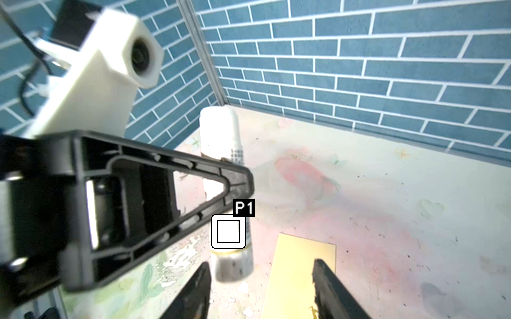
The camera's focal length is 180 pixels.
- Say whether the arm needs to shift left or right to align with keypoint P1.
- Left
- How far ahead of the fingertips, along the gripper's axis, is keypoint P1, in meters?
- 0.012 m
